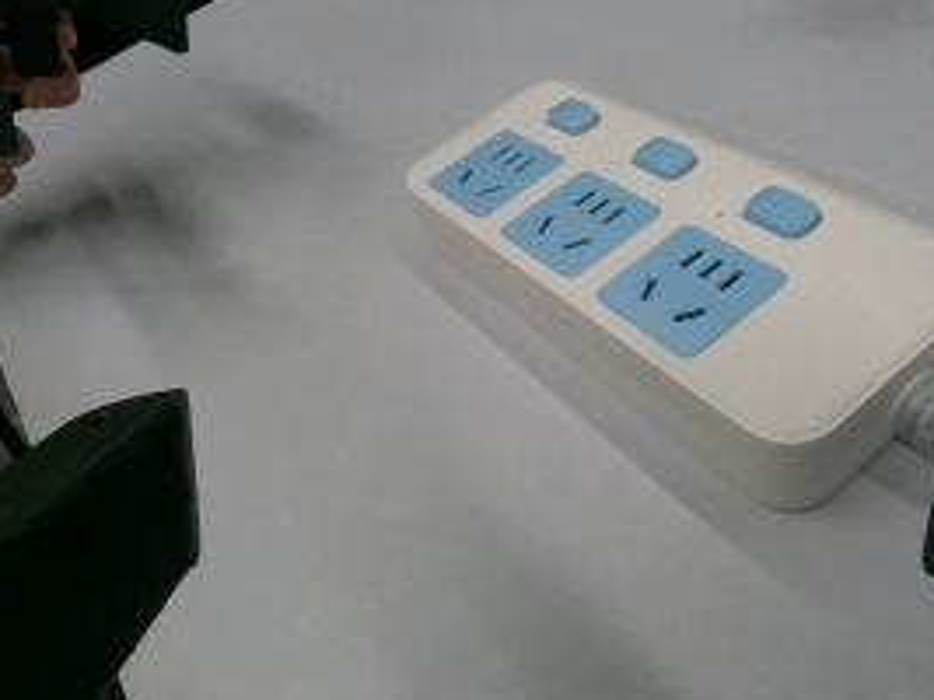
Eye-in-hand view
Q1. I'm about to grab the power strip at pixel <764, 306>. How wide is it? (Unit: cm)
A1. Probably around 7.4 cm.

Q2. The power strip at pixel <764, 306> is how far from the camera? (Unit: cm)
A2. Looks like 17.5 cm.

